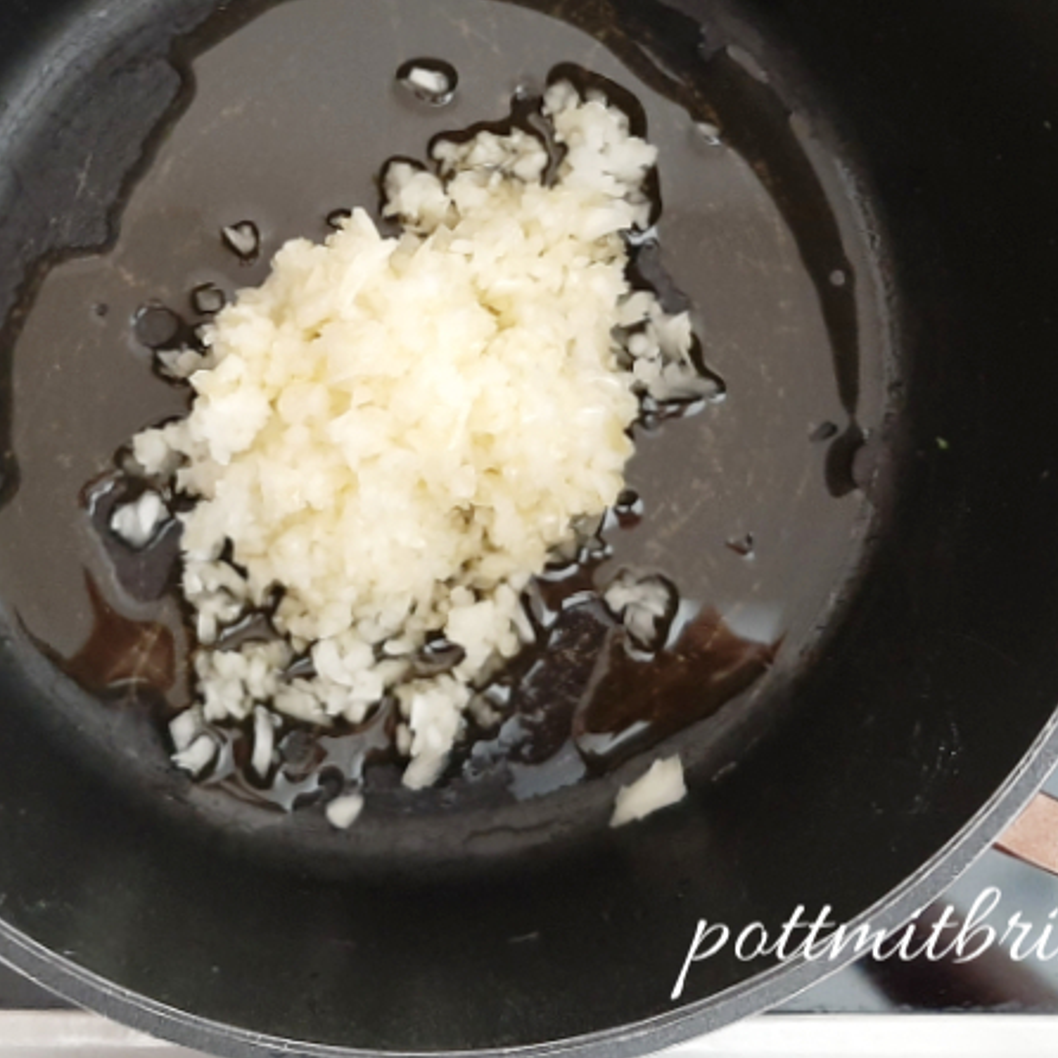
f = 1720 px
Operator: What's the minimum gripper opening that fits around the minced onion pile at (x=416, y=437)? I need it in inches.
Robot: 3.9 inches.
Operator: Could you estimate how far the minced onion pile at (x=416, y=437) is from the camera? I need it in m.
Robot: 0.316 metres.
